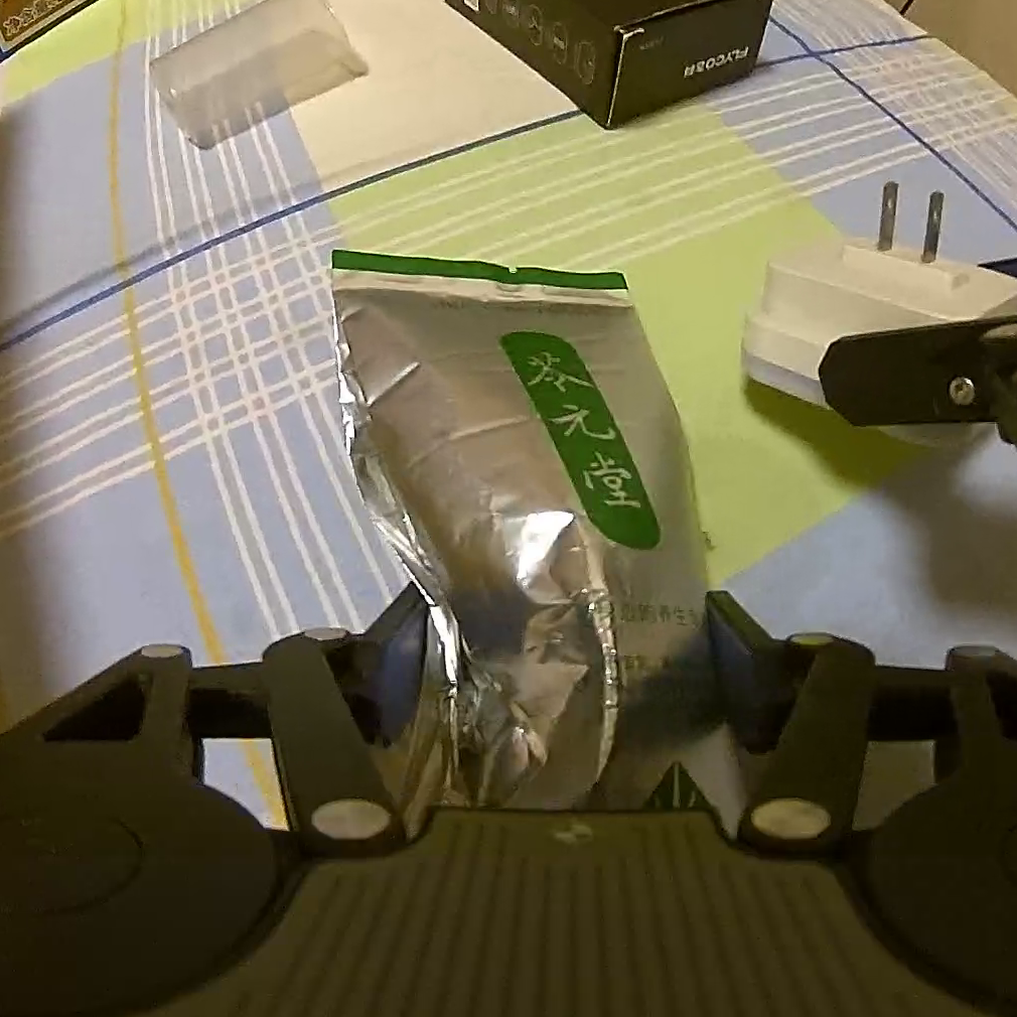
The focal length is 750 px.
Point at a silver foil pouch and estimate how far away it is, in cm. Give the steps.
Pixel: (517, 441)
Opposite edges: (390, 543), (692, 498)
Span in pixels = sqrt((692 - 390)**2 + (543 - 498)**2) = 305 px
Actual span ~ 6.0 cm
Depth = focal length * actual span / span in pixels = 750 * 6.0 / 305 = 14.8 cm
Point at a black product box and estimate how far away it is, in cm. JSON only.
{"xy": [633, 18], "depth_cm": 22.8}
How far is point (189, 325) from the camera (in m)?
0.209
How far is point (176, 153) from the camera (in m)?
0.251
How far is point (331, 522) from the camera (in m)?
0.179
